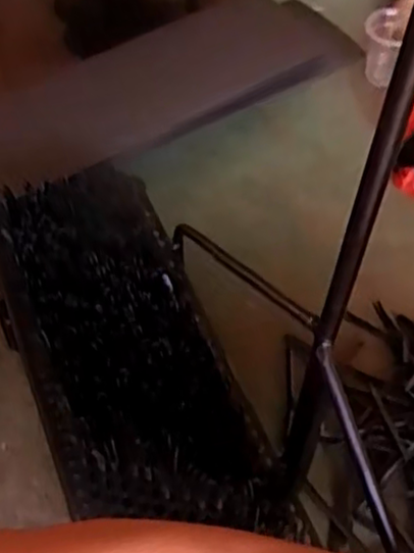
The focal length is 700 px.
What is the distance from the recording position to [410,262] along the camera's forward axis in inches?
27.00

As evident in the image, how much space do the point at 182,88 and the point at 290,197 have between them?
0.179 metres

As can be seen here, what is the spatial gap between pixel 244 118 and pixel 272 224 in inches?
5.42

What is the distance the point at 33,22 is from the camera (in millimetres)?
1785

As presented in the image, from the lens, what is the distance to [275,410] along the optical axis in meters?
0.619

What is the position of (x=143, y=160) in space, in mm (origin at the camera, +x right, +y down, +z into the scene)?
(-66, -117, 747)

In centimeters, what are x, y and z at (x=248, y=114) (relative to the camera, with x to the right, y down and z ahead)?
(4.5, -17.4, 80.1)

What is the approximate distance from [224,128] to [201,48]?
0.110 meters

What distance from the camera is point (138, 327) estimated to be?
490 millimetres

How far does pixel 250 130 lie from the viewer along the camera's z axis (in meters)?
0.789

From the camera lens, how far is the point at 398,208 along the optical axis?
72.1 cm

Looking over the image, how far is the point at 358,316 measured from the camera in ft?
2.124

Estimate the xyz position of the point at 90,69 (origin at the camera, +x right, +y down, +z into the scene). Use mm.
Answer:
(-128, -222, 802)

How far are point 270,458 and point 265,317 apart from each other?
0.193 metres

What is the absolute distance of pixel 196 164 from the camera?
0.739 meters

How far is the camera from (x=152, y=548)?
27.3cm

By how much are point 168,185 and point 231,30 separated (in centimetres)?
23.6

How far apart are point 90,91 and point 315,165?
0.839ft
